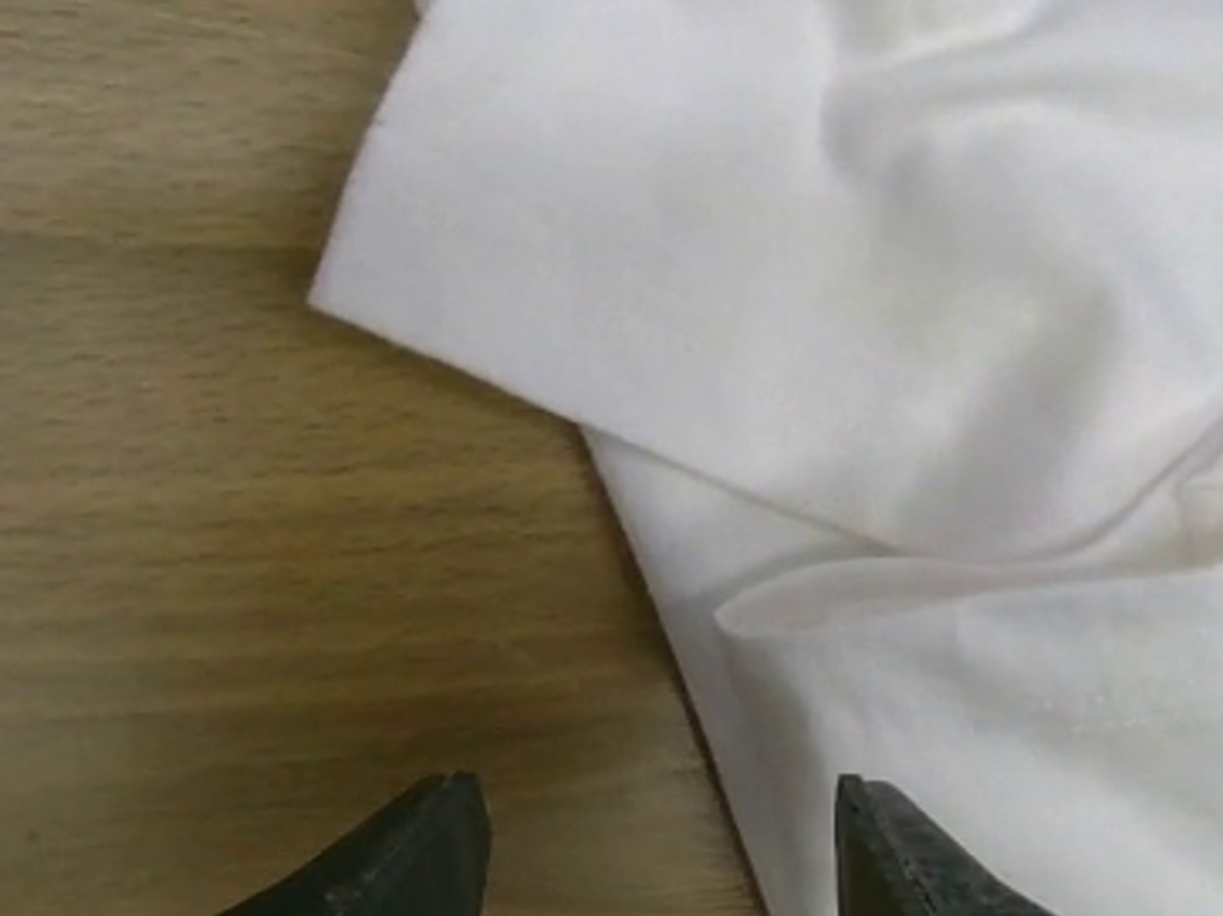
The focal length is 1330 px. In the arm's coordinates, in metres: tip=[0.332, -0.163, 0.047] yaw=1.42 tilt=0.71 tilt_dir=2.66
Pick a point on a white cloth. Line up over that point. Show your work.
White cloth: at (1086, 268)
Going straight down, the gripper lands at: (601, 725)
Gap right in the picture: about 0.060 m
Gap up in the picture: about 0.060 m
Picture right, in the arm's axes = (cos(yaw), sin(yaw)) = (cos(1.42), sin(1.42)) = (0.150, 0.989)
Picture up, in the arm's axes = (-sin(yaw), cos(yaw)) = (-0.989, 0.150)
Move = gap right * picture right + gap up * picture up = 0.060 * (0.150, 0.989) + 0.060 * (-0.989, 0.150) = (-0.050, 0.068) m
Target = tip + move = (0.332, -0.163) + (-0.050, 0.068) = (0.282, -0.095) m
Length of the move = sqrt((-0.050)^2 + 0.068^2) = 0.084 m
Lined up to begin with (within 0.02 m)? 0.084 >= 0.02, so no
